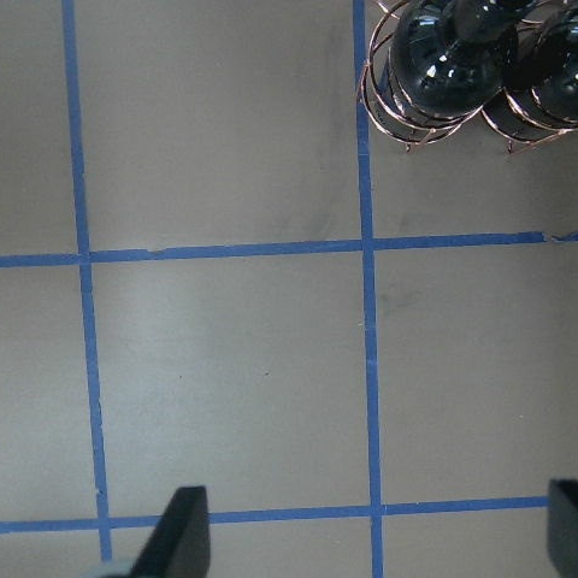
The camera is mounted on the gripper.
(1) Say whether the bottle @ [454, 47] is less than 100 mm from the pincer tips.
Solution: Nope
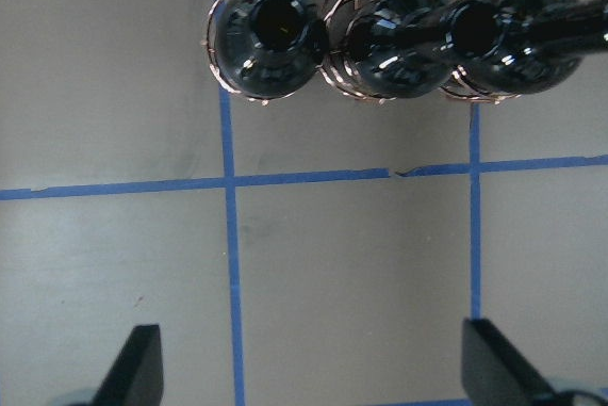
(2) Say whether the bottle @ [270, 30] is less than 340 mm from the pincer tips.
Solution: Yep
